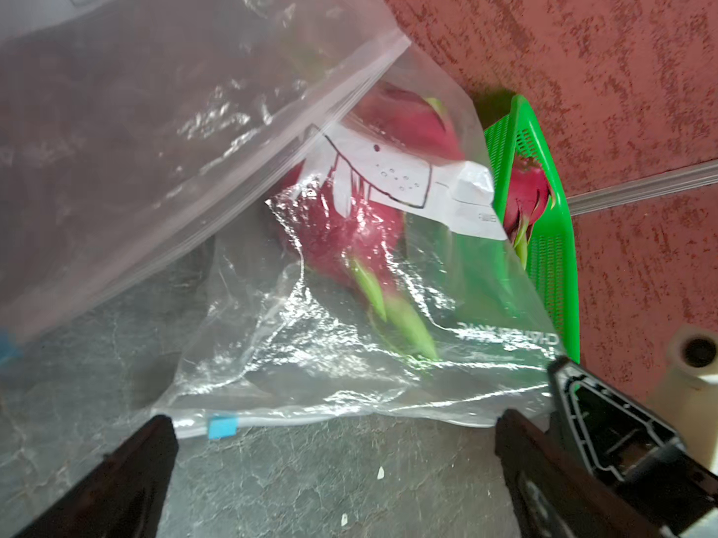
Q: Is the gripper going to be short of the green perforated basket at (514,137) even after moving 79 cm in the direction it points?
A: No
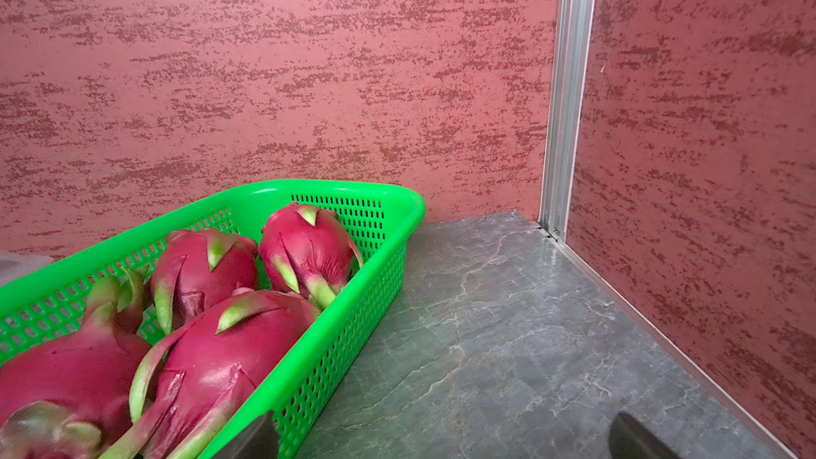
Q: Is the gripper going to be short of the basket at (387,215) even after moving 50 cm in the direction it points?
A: No
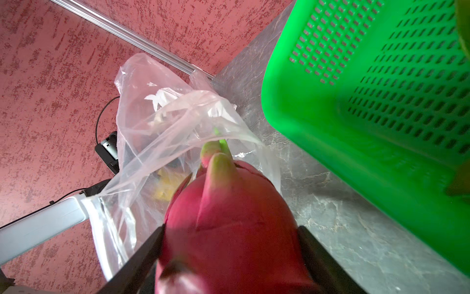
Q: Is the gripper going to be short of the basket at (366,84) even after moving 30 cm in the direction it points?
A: No
